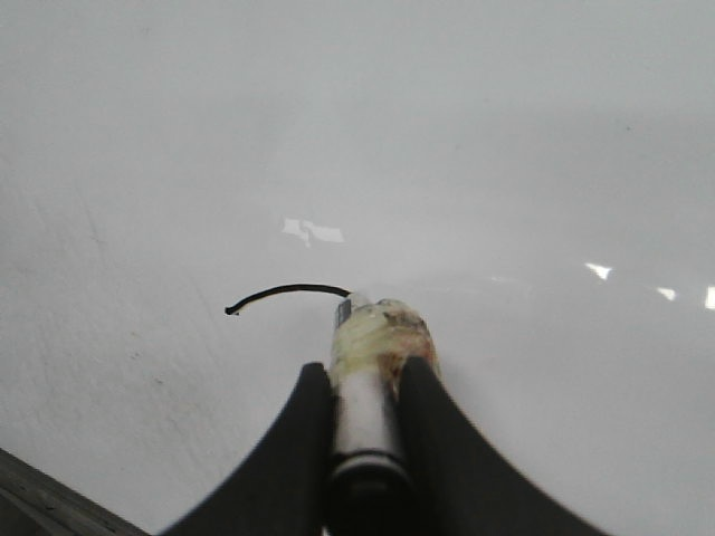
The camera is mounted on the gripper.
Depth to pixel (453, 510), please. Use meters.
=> Around 0.064 m.
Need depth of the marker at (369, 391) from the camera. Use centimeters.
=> Close to 10.5 cm.
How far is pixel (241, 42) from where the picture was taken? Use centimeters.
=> 22.6 cm.
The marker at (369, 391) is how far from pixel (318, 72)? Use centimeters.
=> 14.5 cm or so.
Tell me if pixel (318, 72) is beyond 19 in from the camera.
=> no
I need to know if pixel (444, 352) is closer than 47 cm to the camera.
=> yes
